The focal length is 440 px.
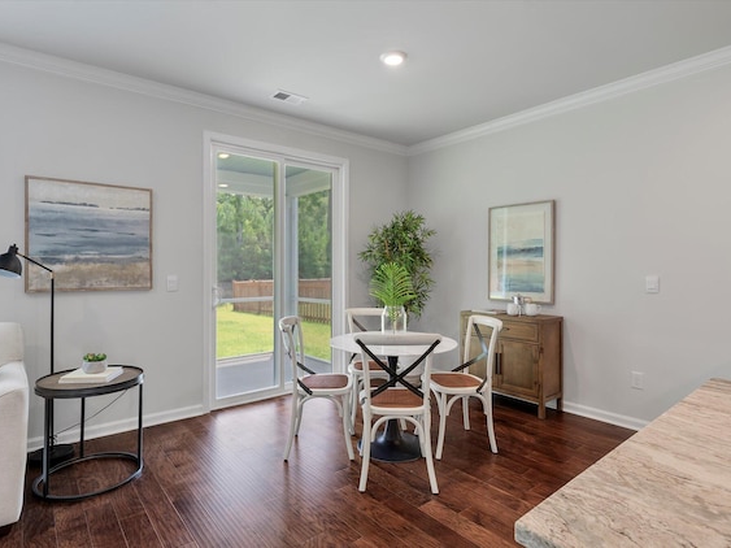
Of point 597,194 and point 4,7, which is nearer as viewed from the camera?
point 4,7

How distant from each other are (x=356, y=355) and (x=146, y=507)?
160 cm

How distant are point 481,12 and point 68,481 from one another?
3647mm

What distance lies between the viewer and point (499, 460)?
2838 mm

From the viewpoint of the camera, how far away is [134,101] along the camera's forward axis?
3385mm

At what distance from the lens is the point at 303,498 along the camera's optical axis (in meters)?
2.40

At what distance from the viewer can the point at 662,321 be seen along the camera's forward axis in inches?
128

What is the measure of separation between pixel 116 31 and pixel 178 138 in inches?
38.3

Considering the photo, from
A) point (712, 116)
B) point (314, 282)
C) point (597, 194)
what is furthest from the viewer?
point (314, 282)

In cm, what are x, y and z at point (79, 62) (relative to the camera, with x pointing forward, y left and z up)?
(311, 203, 150)

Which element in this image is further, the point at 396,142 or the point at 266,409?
the point at 396,142

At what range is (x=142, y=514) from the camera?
2.26 meters

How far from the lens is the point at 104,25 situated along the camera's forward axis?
2.63m

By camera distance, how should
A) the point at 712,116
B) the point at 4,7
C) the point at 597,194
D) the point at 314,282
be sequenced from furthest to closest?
the point at 314,282, the point at 597,194, the point at 712,116, the point at 4,7

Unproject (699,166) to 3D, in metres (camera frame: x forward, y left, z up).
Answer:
(3.08, -2.36, 0.76)

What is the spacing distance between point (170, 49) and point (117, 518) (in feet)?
9.27

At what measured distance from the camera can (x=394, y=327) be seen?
317cm

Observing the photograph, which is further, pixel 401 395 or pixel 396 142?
pixel 396 142

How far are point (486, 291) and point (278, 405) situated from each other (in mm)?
2308

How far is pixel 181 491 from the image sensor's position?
2481mm

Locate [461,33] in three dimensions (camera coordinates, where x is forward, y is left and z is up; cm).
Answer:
(271, -60, 150)

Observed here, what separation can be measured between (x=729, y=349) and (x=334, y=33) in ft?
11.0

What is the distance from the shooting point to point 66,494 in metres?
2.45
